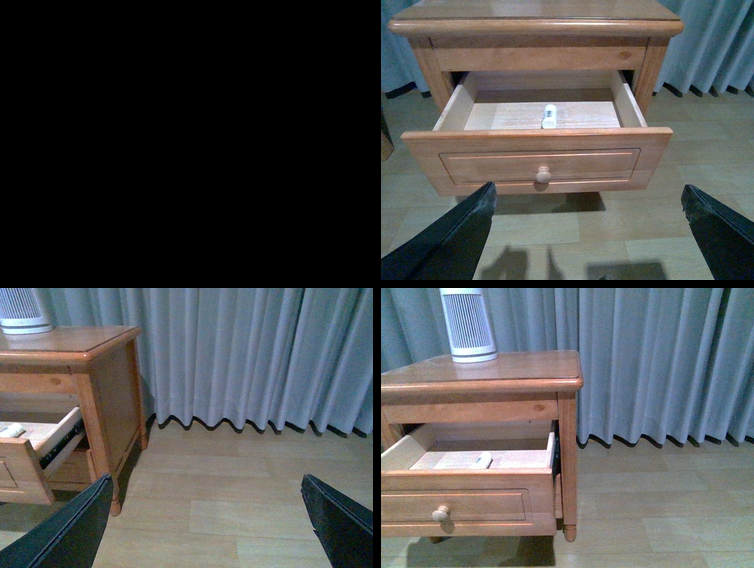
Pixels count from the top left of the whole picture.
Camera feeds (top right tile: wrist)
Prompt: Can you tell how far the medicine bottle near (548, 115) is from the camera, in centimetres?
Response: That's 45.5 cm.

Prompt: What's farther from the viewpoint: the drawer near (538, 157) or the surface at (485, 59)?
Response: The surface at (485, 59) is farther.

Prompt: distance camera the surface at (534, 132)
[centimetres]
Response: The camera is 31.0 cm from the surface at (534, 132).

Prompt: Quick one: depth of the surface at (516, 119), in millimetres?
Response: It's roughly 492 mm from the lens.

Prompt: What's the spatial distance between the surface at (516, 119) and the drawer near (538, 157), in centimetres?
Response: 18.3 cm or so.

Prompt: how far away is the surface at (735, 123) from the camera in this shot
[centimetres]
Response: It's 98.1 cm away.

